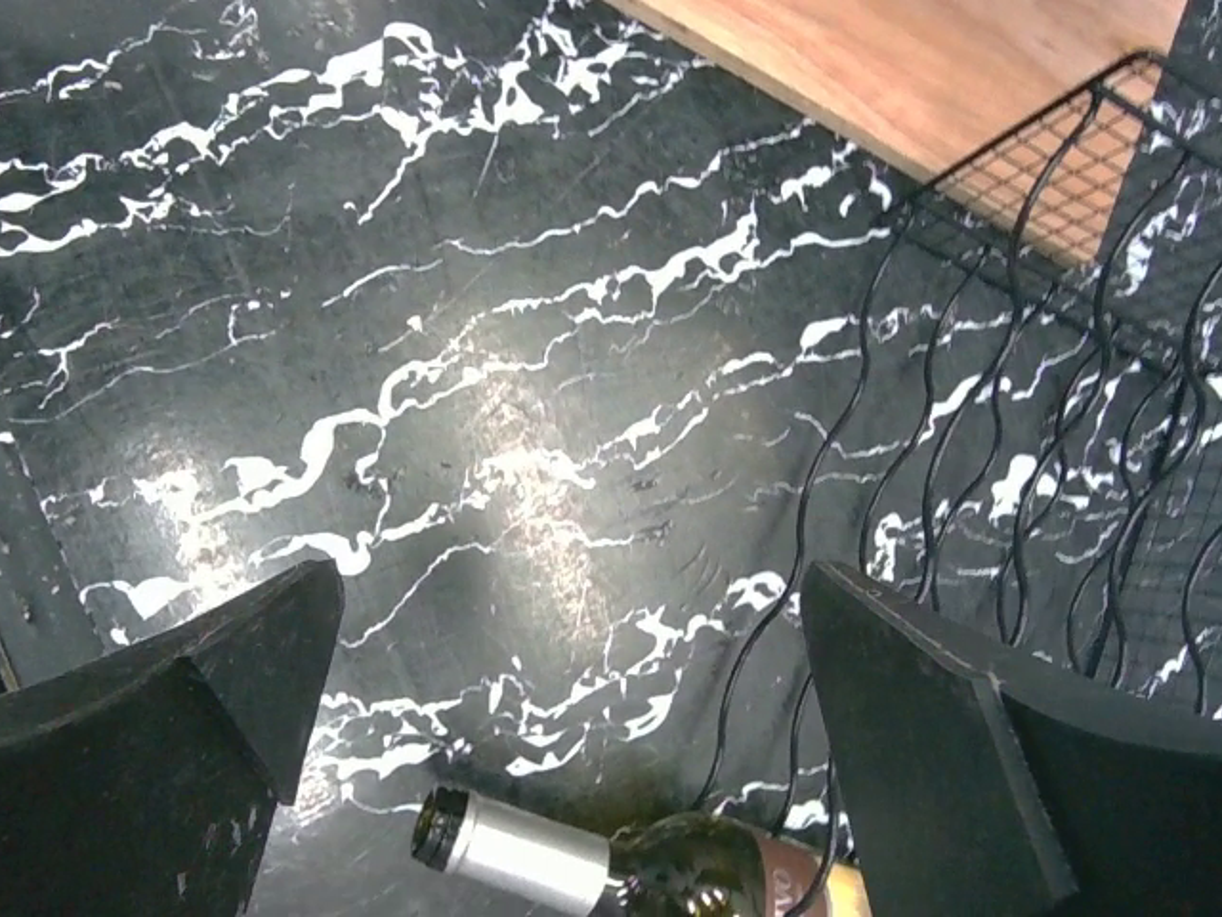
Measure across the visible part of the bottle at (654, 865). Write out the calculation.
Physical size ≈ 14.7 cm
Endpoints: (412, 842), (809, 881)
Apparent size = √((809 − 412)² + (881 − 842)²) = 399 px
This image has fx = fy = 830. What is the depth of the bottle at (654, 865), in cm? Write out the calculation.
Distance = focal length × physical size ÷ apparent size = 830 × 14.7 ÷ 399 = 30.6 cm
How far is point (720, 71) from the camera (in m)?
0.388
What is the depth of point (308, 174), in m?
0.347
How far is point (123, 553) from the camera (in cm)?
32.7
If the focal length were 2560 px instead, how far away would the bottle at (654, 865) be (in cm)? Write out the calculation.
Distance = focal length × physical size ÷ apparent size = 2560 × 14.7 ÷ 399 = 94.3 cm
